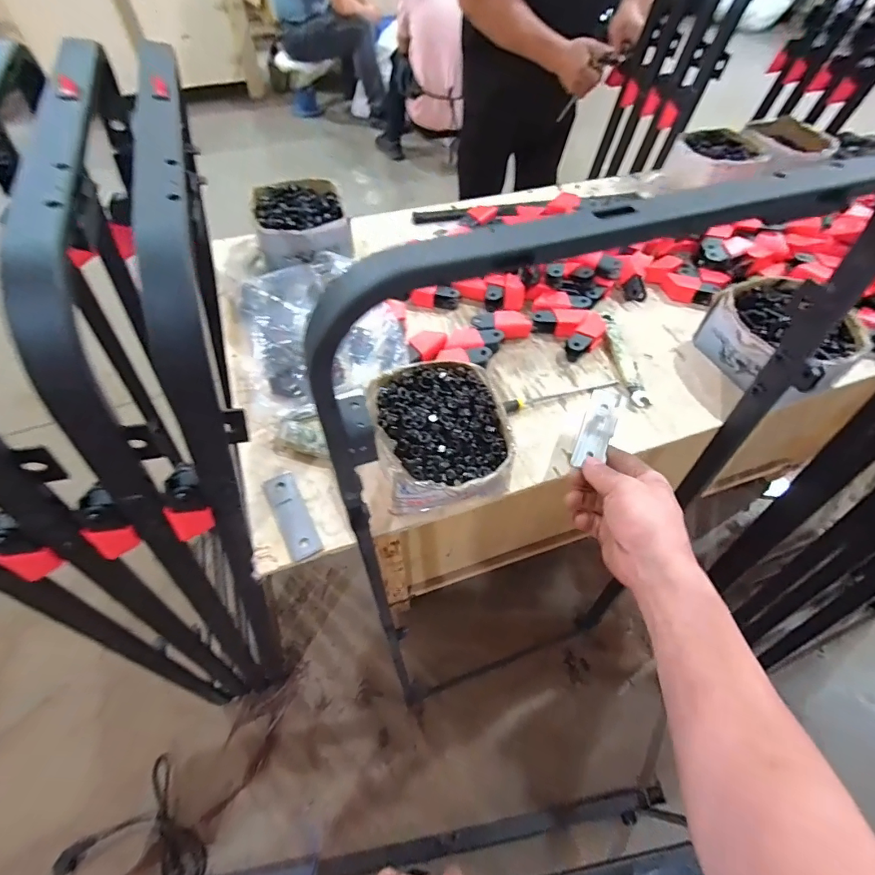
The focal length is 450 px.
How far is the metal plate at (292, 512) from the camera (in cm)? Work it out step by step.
Edge pixels: (275, 476), (309, 558)
Real size across the line of sight ≈ 9.7 cm
Apparent size = √((309 − 275)² + (558 − 476)²) = 89 px
Depth = focal length × real size ÷ apparent size = 450 × 9.7 ÷ 89 = 49.0 cm
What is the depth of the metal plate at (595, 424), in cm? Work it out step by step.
Edge pixels: (606, 390), (579, 468)
Real size across the line of sight ≈ 9.2 cm
Apparent size = √((606 − 579)² + (468 − 390)²) = 83 px
Depth = focal length × real size ÷ apparent size = 450 × 9.2 ÷ 83 = 49.9 cm
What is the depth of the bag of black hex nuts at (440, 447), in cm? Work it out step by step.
Edge pixels: (422, 362), (457, 503)
Real size across the line of sight ≈ 16.1 cm
Apparent size = √((457 − 422)² + (503 − 362)²) = 145 px
Depth = focal length × real size ÷ apparent size = 450 × 16.1 ÷ 145 = 50.0 cm
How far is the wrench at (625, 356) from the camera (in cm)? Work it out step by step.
Edge pixels: (602, 314), (644, 408)
Real size across the line of sight ≈ 14.3 cm
Apparent size = √((644 − 602)² + (408 − 314)²) = 103 px
Depth = focal length × real size ÷ apparent size = 450 × 14.3 ÷ 103 = 62.5 cm
